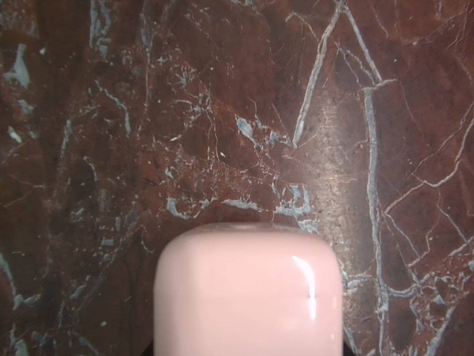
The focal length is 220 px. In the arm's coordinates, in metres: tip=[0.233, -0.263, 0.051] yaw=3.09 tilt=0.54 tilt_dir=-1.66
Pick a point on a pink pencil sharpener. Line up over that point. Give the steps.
Pink pencil sharpener: at (248, 312)
Going straight down, the gripper lands at: (246, 325)
Error right in the picture ~ 0.000 m
Error up in the picture ~ 0.020 m
Picture right, in the arm's axes = (cos(yaw), sin(yaw)) = (cos(3.09), sin(3.09)) = (-0.999, 0.052)
Picture up, in the arm's axes = (-sin(yaw), cos(yaw)) = (-0.052, -0.999)
Move = error right * picture right + error up * picture up = 0.000 * (-0.999, 0.052) + 0.020 * (-0.052, -0.999) = (-0.001, -0.020) m
Goal = tip + move = (0.233, -0.263) + (-0.001, -0.020) = (0.232, -0.283) m
Length of the move = sqrt((-0.001)**2 + (-0.020)**2) = 0.02002 m
Already lined up (within 0.02 m)? 0.02002 >= 0.02, so no
